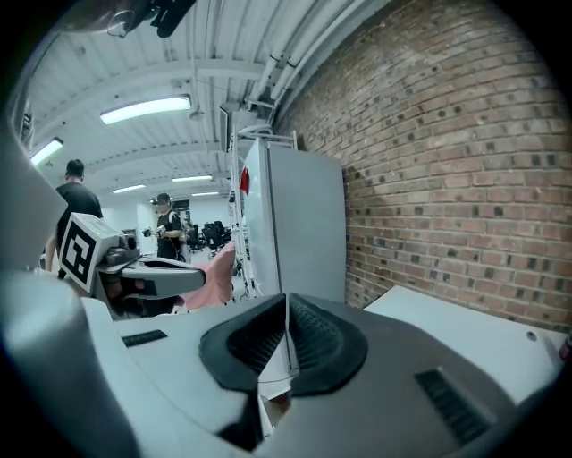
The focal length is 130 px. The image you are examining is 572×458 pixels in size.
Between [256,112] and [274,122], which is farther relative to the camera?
[274,122]

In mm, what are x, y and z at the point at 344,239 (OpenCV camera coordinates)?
(390, 71, 852)

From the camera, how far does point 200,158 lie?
9.392 ft

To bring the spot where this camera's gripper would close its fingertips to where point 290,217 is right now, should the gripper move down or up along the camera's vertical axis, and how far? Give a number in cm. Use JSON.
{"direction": "up", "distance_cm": 10.7}

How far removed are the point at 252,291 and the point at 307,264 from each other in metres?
0.705

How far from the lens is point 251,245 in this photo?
952 mm

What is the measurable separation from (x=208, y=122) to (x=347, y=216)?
2659 millimetres

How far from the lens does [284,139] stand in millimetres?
1198

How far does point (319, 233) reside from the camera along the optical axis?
2.468 ft

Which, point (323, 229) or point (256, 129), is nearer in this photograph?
point (323, 229)

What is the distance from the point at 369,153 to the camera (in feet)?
2.178

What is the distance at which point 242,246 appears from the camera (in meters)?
1.087

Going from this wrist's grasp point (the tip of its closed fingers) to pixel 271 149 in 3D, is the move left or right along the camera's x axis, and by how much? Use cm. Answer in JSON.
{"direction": "left", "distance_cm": 6.4}

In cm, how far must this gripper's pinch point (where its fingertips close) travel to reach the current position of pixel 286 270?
59.3

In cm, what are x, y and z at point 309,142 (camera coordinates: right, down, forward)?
(22.7, -82.3, 115.2)

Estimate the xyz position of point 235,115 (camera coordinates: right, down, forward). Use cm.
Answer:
(-68.3, -153.0, 144.9)

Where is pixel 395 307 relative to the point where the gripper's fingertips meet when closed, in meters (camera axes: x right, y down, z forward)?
(0.499, 0.300, 0.348)

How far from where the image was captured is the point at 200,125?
1.792 m

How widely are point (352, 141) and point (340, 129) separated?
0.165 meters

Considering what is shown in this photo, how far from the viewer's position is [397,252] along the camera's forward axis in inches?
23.61

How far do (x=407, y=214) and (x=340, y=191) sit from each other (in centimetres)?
41.0

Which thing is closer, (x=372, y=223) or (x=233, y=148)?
(x=372, y=223)

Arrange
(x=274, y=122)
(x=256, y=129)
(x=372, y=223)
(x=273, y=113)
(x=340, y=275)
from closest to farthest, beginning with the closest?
(x=372, y=223) < (x=340, y=275) < (x=256, y=129) < (x=273, y=113) < (x=274, y=122)

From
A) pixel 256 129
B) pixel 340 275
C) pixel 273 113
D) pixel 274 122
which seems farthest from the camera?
pixel 274 122

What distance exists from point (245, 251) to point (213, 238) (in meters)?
3.156

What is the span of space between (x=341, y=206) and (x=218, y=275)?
1284mm

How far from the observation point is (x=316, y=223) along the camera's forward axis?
0.739m
